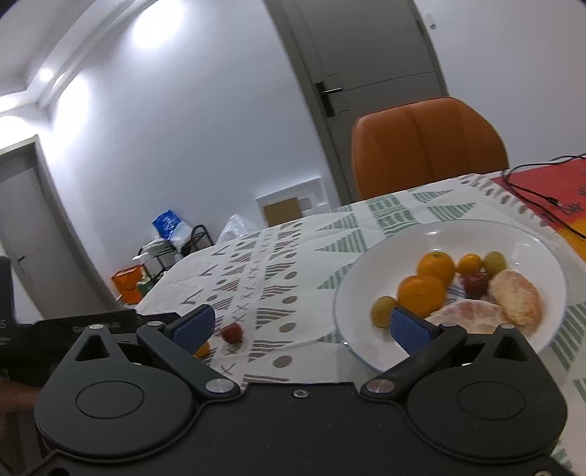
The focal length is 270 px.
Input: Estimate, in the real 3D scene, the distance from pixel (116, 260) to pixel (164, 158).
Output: 125 centimeters
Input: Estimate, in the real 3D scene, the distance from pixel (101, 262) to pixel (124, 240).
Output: 53 centimeters
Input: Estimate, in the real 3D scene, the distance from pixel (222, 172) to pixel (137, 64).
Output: 114 centimeters
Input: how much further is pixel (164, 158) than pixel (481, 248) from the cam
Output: 153 centimeters
